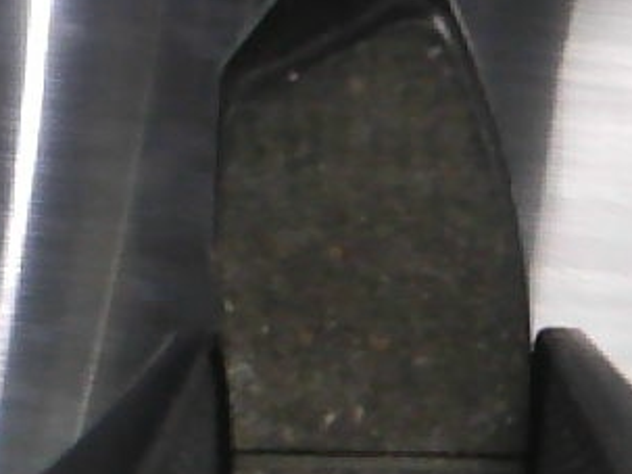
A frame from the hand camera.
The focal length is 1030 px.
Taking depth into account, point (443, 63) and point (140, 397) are 4.5 cm apart.
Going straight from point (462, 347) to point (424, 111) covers 2.6 cm.
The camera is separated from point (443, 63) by 10.5 cm.
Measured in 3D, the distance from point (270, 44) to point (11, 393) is 14.4 cm.
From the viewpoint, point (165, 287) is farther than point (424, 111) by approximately 11.5 cm.
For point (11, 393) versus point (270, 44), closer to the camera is point (270, 44).
